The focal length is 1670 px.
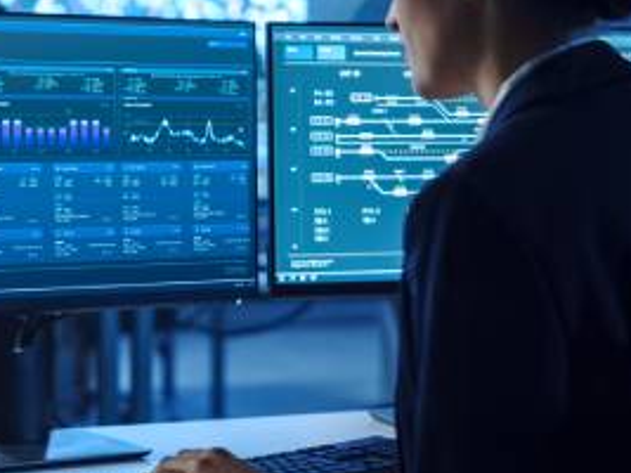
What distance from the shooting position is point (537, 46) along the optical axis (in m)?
1.40

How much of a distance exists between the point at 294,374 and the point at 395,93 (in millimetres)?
5465

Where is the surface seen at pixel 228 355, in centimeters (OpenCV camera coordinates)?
(-42, 57, 797)

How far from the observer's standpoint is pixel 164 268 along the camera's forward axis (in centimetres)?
195

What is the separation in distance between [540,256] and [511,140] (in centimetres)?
11

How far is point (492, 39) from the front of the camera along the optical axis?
1.41 metres

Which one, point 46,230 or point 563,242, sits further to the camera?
point 46,230

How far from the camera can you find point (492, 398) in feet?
3.91

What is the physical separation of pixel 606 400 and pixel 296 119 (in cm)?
88

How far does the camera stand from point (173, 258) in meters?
1.95

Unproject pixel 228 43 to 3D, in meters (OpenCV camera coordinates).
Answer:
(-0.10, -0.23, 1.99)

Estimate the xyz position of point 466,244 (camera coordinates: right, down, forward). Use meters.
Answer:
(0.11, 0.01, 1.19)

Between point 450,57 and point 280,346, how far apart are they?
6943 mm

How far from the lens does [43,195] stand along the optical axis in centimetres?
187

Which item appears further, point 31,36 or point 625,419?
point 31,36

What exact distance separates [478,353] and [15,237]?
806 millimetres

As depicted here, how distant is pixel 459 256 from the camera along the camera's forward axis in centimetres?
119

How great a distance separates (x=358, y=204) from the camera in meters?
2.08

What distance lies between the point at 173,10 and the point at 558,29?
506 cm

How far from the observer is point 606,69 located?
1.37m

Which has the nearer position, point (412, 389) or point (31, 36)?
point (412, 389)
